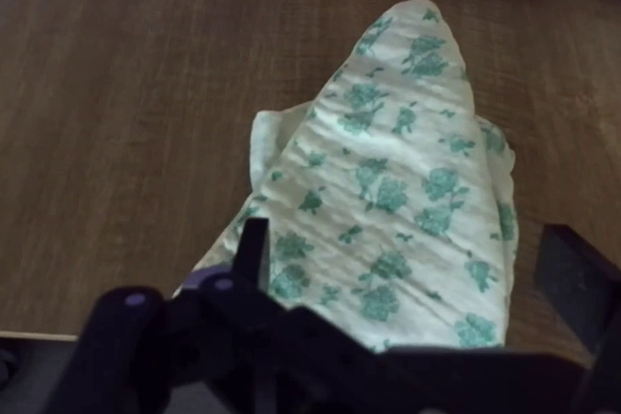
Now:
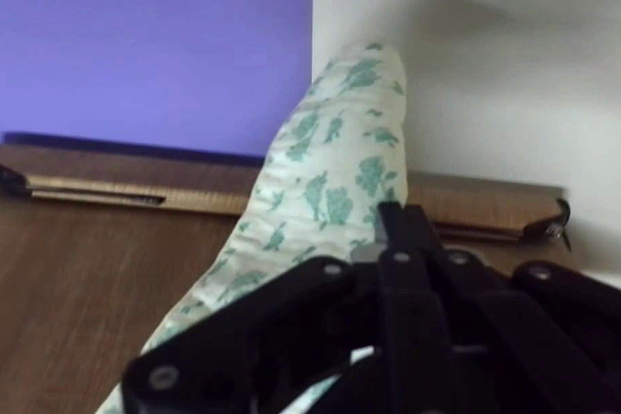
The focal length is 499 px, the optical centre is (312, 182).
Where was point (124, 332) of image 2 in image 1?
[210, 67]
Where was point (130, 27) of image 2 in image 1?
out of view
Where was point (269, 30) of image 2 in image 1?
out of view
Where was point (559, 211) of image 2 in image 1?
out of view
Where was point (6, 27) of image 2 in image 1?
out of view
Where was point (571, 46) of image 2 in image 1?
out of view
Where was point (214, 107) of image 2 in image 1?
out of view
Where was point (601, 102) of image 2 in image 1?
out of view
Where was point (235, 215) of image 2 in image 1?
out of view
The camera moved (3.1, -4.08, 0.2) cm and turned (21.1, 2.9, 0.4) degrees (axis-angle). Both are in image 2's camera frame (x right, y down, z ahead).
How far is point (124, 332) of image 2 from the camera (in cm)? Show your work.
Match in image 1: (210, 67)
Lens distortion: small
With the camera's turn undone = (210, 67) rotated by (-21.1, -2.9, -0.4) degrees = (185, 254)
Disparity in y = 254 - 332 = -78 px
Pixels from centre = 254 - 182 = 72 px
Depth = (focal length · move down - pixels from centre · move ahead) / disparity = (499 · (-4.08) - 72 · 0.2) / (-78) = (-2035.92 - 14.4) / (-78) = -2050.32 / (-78) = 26.3 cm
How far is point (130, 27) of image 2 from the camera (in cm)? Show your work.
Match in image 1: out of view, so can't triangulate
Estimated depth ≈ 33.1 cm
